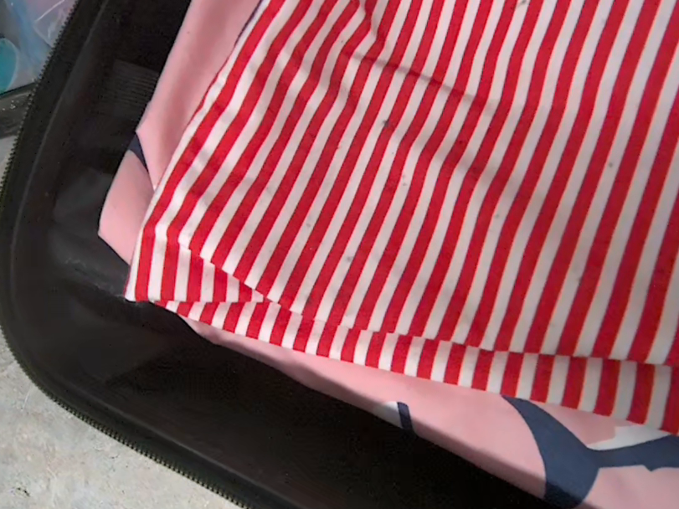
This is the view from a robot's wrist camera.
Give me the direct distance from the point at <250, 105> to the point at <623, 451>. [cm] 17
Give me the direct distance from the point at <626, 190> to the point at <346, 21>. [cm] 12
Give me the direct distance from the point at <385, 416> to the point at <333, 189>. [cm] 9
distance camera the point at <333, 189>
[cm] 22
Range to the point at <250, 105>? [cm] 22
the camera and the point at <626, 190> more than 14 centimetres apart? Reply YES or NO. YES
